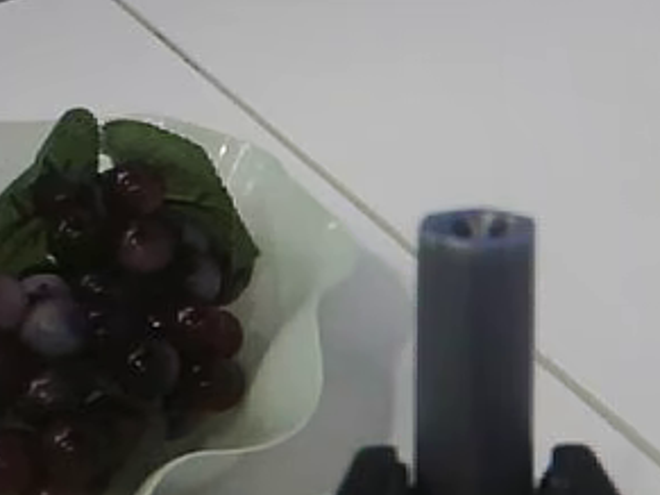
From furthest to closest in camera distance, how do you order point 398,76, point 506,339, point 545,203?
point 398,76, point 545,203, point 506,339

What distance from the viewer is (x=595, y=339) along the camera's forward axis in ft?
1.343

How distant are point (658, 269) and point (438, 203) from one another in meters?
0.103

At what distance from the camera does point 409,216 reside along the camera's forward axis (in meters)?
0.484

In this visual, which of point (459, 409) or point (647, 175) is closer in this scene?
point (459, 409)

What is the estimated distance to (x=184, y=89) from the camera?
0.589 m

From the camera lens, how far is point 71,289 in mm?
358

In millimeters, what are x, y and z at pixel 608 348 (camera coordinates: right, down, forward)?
(103, 38, 405)

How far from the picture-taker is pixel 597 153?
1.662 ft

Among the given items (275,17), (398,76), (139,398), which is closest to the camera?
(139,398)

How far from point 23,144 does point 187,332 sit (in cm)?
13.7

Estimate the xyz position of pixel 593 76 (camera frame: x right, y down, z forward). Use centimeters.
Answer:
(13.5, -8.9, 56.4)

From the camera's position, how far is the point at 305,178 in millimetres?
515

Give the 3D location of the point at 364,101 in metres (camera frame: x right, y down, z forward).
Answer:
(0.017, -0.074, 0.566)

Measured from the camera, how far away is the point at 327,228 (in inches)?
15.71

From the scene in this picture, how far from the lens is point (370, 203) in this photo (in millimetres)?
494

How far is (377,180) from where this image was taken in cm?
50.8

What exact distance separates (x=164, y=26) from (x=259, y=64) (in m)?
0.078

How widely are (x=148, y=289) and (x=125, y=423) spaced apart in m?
0.046

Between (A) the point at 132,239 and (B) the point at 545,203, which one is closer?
(A) the point at 132,239

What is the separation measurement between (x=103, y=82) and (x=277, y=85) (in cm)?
9.0

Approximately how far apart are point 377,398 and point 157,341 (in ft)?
0.290

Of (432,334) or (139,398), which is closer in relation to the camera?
(432,334)
